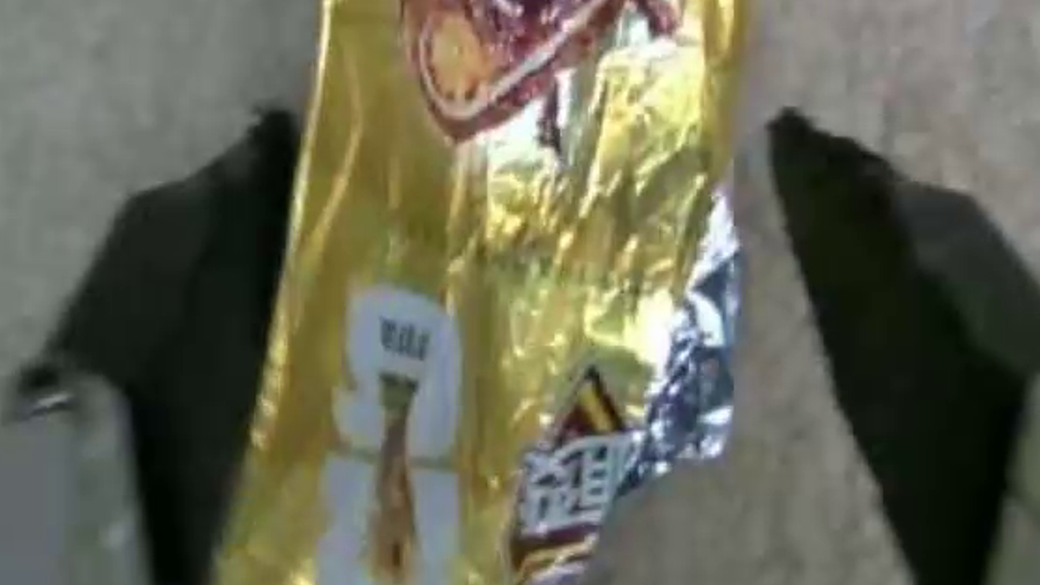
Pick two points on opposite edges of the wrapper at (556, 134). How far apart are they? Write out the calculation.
Actual size: about 5.8 cm
Edge pixels: (313, 100), (729, 159)
Apparent size = sqrt((729 - 313)^2 + (159 - 100)^2) = 420 px
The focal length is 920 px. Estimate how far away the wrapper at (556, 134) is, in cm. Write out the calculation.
Depth = focal length * actual size / apparent size = 920 * 5.8 / 420 = 12.7 cm
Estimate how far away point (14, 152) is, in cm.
12.8
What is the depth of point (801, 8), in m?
0.151
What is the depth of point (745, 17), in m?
0.135
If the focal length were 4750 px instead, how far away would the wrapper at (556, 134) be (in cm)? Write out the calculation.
Depth = focal length * actual size / apparent size = 4750 * 5.8 / 420 = 65.6 cm
